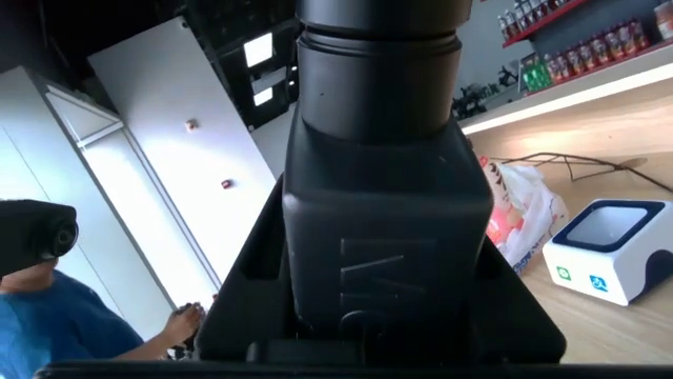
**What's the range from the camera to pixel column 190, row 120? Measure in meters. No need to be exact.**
3.87 m

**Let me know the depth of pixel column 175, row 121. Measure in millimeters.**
3831 mm

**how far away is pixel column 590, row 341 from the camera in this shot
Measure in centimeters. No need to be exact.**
38 cm

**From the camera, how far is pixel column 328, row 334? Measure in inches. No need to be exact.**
3 in

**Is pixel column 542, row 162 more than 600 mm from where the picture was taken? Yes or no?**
yes

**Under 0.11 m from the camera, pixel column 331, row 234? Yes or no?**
yes

